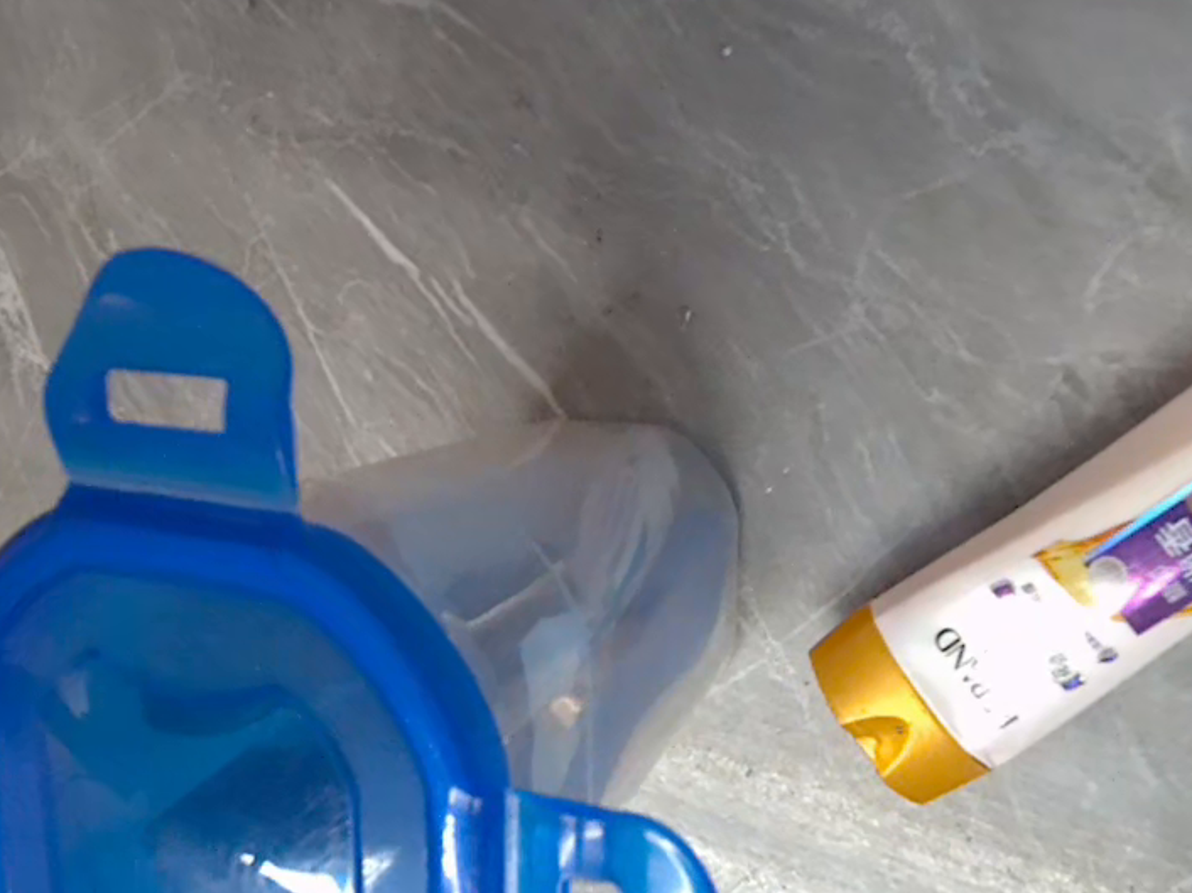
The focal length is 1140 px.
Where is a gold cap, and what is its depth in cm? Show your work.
Position in the image: (868, 691)
Opposite edges: (832, 634), (948, 792)
Apparent size = √((948 - 832)² + (792 - 634)²) = 196 px
True size ≈ 4.0 cm
Depth = focal length × true size / apparent size = 1140 × 4.0 / 196 = 23.3 cm
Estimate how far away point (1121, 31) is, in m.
0.217
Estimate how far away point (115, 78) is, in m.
0.293
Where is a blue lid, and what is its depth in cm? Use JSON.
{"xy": [238, 846], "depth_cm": 13.5}
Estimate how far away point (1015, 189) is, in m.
0.228
